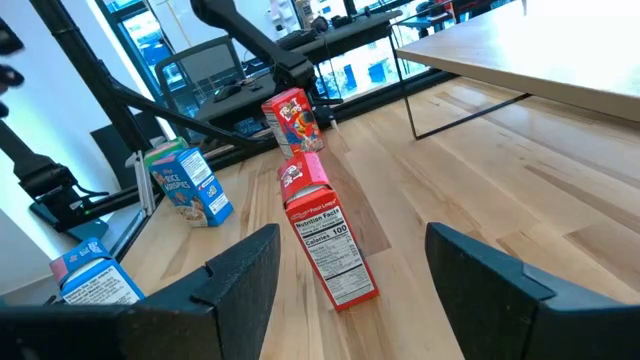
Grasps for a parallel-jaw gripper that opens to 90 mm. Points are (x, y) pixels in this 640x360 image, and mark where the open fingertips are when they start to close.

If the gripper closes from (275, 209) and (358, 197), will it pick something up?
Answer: Yes

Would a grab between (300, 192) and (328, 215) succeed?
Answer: No

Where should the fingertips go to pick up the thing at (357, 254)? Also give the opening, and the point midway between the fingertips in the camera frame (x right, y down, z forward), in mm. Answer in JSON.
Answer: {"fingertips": [[280, 215], [345, 188]], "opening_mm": 59, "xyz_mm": [-11, 17, 270]}

